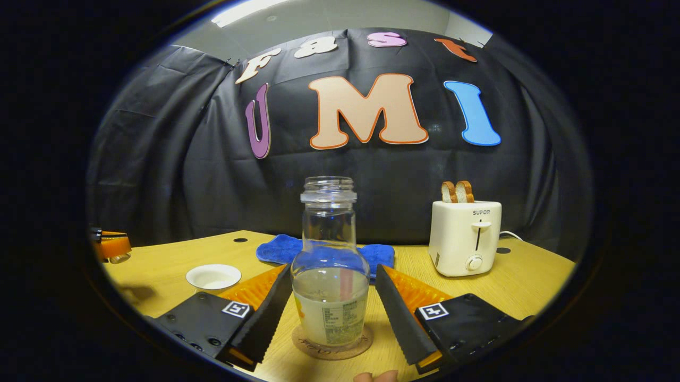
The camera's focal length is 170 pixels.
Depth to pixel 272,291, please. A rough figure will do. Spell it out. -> ninety-three millimetres
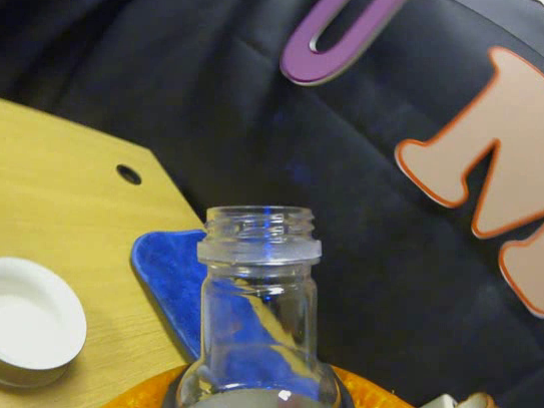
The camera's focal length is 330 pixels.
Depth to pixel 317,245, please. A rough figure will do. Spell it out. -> ninety-nine millimetres
